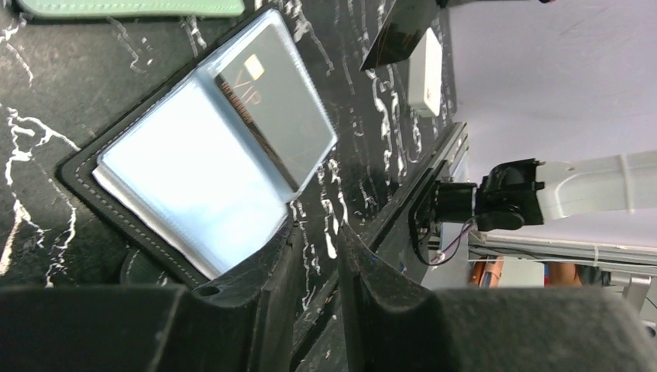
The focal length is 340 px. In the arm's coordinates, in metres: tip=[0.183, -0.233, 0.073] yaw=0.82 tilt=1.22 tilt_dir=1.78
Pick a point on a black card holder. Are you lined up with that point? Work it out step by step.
Black card holder: at (76, 168)
Going straight down, the gripper lands at: (236, 222)
Gap right in the image ≈ -0.070 m
Gap up in the image ≈ 0.025 m
Image right, in the arm's axes = (cos(yaw), sin(yaw)) = (cos(0.82), sin(0.82)) = (0.682, 0.731)
Image up, in the arm's axes = (-sin(yaw), cos(yaw)) = (-0.731, 0.682)
Move = gap right × image right + gap up × image up = -0.070 × (0.682, 0.731) + 0.025 × (-0.731, 0.682) = (-0.066, -0.034) m
Target = tip + move = (0.183, -0.233) + (-0.066, -0.034) = (0.117, -0.267) m
Length of the move = √((-0.066)² + (-0.034)²) = 0.074 m
Lined up (within 0.02 m)? 0.074 ≥ 0.02, so no
